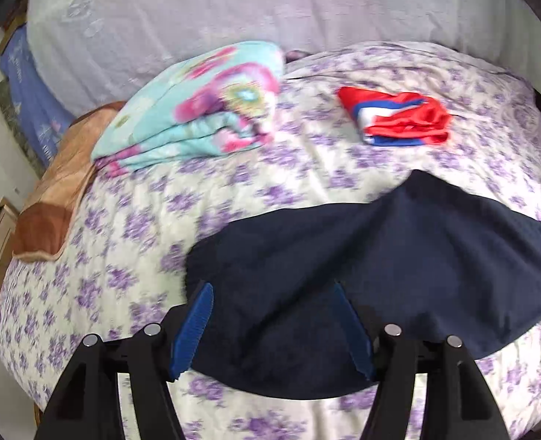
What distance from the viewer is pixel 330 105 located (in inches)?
17.93

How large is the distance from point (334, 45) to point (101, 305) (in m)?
0.842

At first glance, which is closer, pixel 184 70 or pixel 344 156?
pixel 344 156

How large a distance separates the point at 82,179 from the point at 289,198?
536 mm

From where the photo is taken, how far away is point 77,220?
379mm

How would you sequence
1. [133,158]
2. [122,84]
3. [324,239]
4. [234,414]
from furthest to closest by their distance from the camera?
[122,84] → [133,158] → [324,239] → [234,414]

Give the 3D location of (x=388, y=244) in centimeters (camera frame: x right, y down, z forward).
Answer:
(12.8, 2.6, 22.2)

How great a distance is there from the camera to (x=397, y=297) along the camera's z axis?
198 mm

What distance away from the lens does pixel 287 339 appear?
0.622 feet

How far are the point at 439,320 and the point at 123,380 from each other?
0.379 metres

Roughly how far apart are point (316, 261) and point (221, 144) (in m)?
0.255

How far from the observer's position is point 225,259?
0.218 meters

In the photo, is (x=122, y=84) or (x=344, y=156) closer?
(x=344, y=156)

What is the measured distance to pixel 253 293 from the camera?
0.199 meters

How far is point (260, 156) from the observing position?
37.0 cm

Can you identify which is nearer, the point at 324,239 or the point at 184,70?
the point at 324,239

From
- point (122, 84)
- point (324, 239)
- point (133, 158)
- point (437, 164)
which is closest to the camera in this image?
point (324, 239)

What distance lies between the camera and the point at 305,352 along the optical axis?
0.182 meters

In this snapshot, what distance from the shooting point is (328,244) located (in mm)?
237

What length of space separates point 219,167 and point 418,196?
1.029 ft

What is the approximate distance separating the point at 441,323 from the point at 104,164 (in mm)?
701

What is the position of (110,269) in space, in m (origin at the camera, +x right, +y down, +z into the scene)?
(-0.254, 0.075, 0.288)

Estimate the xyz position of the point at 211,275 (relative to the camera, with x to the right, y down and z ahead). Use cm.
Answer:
(-5.8, 5.4, 21.1)
